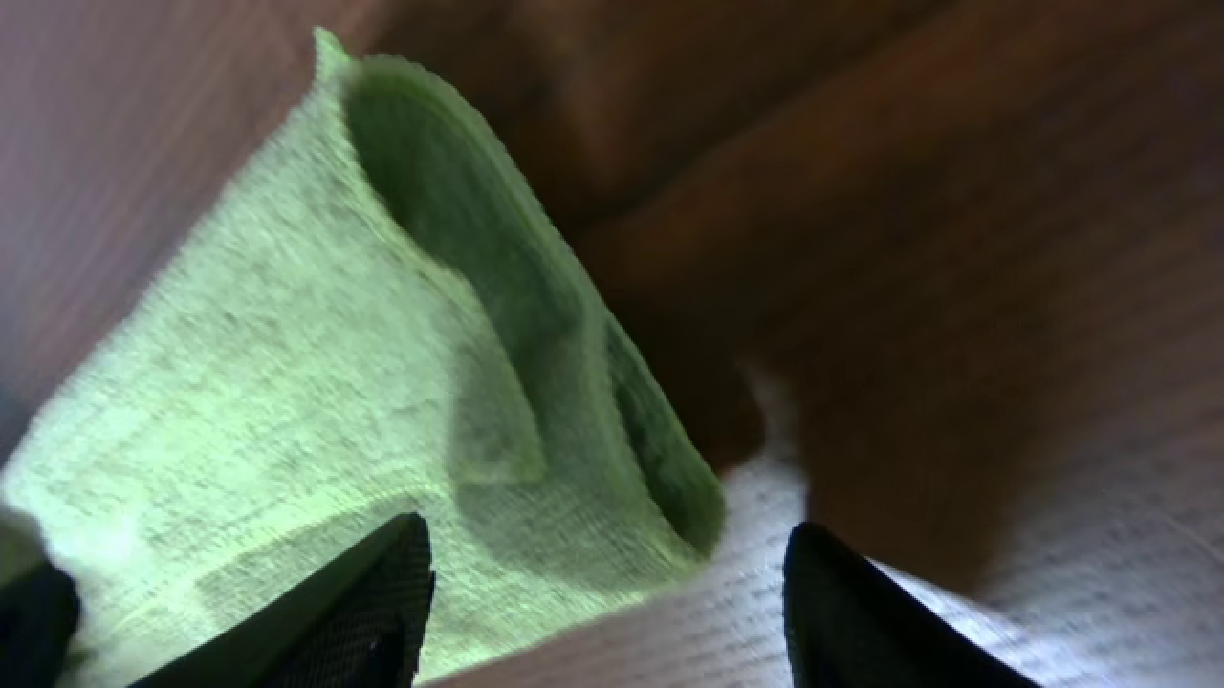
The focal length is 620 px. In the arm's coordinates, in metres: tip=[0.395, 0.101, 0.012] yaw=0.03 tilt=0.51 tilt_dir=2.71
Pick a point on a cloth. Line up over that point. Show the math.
Cloth: at (368, 364)
Going straight down, the gripper lands at: (618, 554)
Gap right in the image: about -0.052 m
Gap up in the image: about 0.026 m
Image right, in the arm's axes = (cos(yaw), sin(yaw)) = (cos(0.03), sin(0.03)) = (1.000, 0.030)
Image up, in the arm's axes = (-sin(yaw), cos(yaw)) = (-0.030, 1.000)
Move = gap right * image right + gap up * image up = -0.052 * (1.000, 0.030) + 0.026 * (-0.030, 1.000) = (-0.053, 0.024) m
Goal = tip + move = (0.395, 0.101) + (-0.053, 0.024) = (0.342, 0.125) m
Length of the move = sqrt((-0.053)^2 + 0.024^2) = 0.058 m
Already lined up (within 0.02 m)? 0.058 >= 0.02, so no
